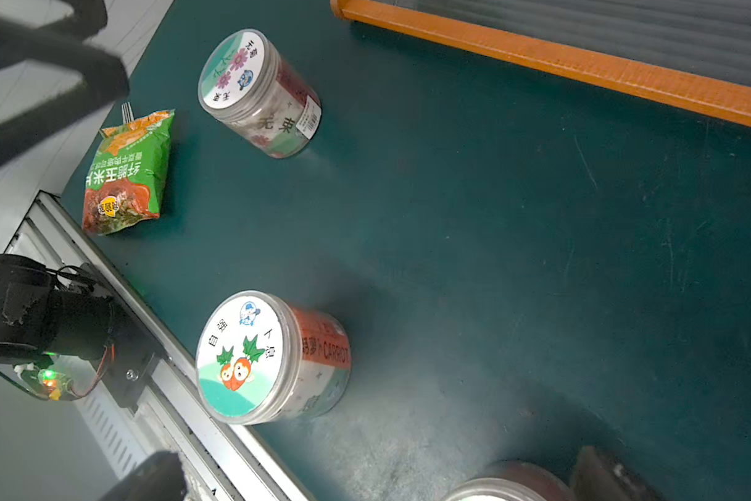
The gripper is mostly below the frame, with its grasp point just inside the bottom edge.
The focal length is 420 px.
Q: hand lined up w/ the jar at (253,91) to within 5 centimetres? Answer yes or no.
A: No
